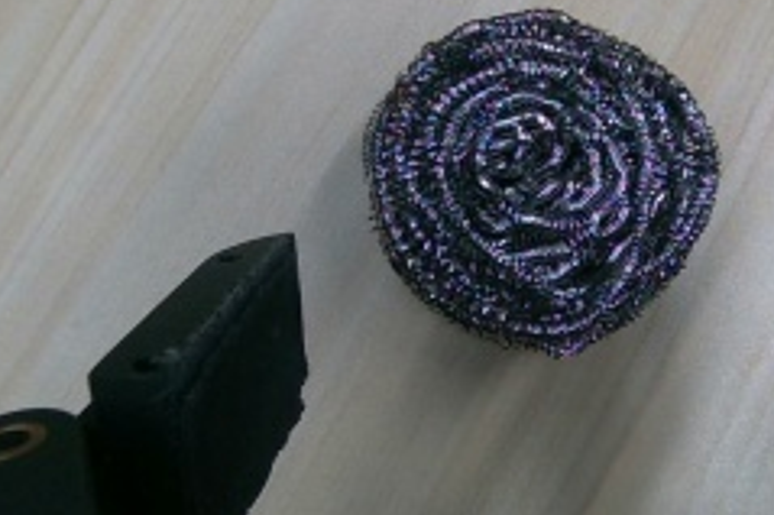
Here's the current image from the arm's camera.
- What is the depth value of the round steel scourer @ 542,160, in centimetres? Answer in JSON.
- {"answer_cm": 10.7}
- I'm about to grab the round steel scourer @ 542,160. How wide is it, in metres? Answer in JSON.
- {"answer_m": 0.055}
